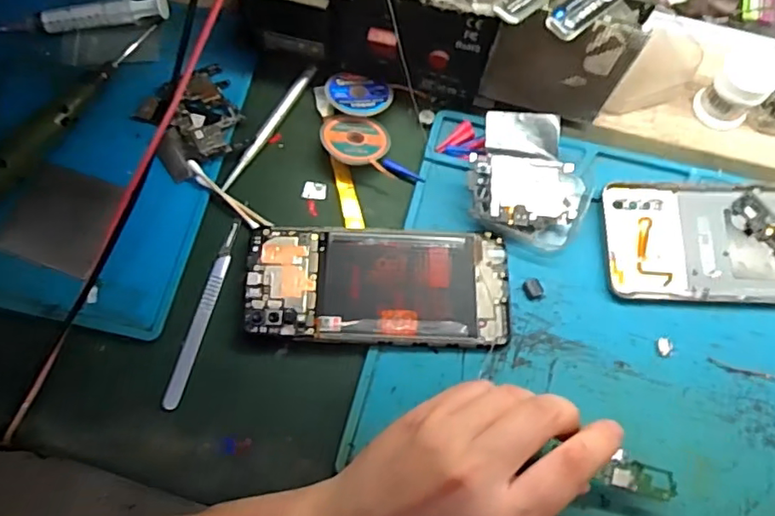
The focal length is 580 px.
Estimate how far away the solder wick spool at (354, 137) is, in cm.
38.5
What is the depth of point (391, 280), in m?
0.346
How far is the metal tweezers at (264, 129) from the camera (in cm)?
39.6
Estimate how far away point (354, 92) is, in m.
0.394
